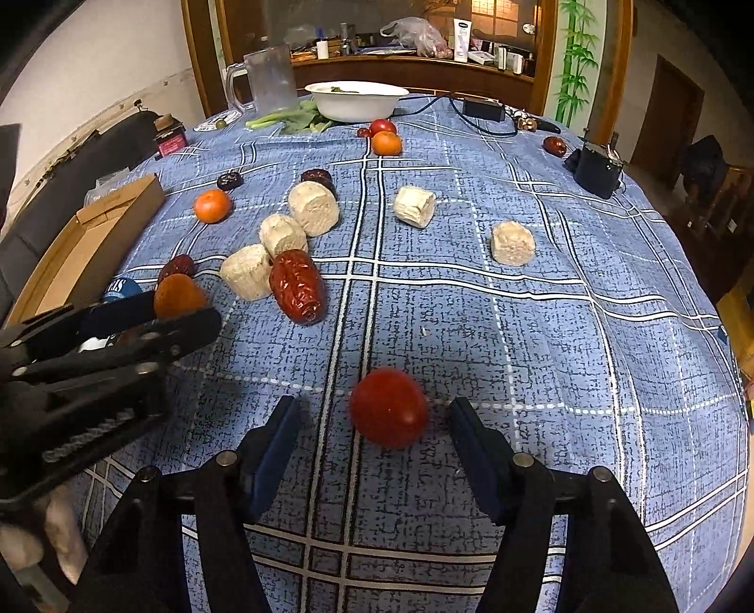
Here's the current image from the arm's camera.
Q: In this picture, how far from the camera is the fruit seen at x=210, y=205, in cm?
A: Looks like 20.4 centimetres.
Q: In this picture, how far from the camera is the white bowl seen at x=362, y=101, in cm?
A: Looks like 29.8 centimetres.
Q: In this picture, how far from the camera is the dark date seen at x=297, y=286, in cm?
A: Looks like 14.1 centimetres.
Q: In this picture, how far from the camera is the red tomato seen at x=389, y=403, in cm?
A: Looks like 10.2 centimetres.
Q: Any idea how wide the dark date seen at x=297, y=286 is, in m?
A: My estimate is 0.027 metres.
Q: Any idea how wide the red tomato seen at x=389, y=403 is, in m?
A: It's about 0.031 metres across.
